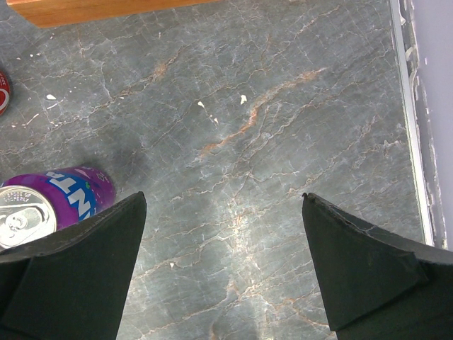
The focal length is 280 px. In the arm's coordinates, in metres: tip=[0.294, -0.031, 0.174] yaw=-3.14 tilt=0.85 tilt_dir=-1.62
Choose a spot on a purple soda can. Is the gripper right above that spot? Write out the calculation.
Purple soda can: at (41, 203)
Going straight down, the gripper lands at: (215, 179)
Error right in the image ≈ -0.125 m
Error up in the image ≈ -0.009 m
Image right, in the arm's axes = (cos(yaw), sin(yaw)) = (cos(-3.14), sin(-3.14)) = (-1.000, -0.002)
Image up, in the arm's axes = (-sin(yaw), cos(yaw)) = (0.002, -1.000)
Move = error right × image right + error up × image up = -0.125 × (-1.000, -0.002) + (-0.009) × (0.002, -1.000) = (0.125, 0.009) m
Goal = tip + move = (0.294, -0.031) + (0.125, 0.009) = (0.419, -0.022) m
Distance to move = √(0.125² + 0.009²) = 0.125 m
Lined up (within 0.02 m)? 0.125 ≥ 0.02, so no
